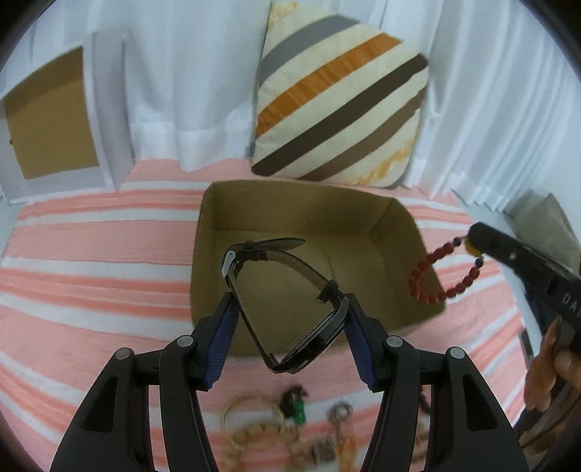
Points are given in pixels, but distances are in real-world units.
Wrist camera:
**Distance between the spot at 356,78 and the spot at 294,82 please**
Around 120 mm

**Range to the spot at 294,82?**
Around 326 mm

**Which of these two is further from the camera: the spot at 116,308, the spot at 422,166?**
The spot at 422,166

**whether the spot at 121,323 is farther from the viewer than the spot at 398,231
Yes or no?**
No

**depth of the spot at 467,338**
Around 288 mm

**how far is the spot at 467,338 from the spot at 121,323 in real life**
Around 555 mm

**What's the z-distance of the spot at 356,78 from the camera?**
Around 328 mm

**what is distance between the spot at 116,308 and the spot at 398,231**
Around 429 mm

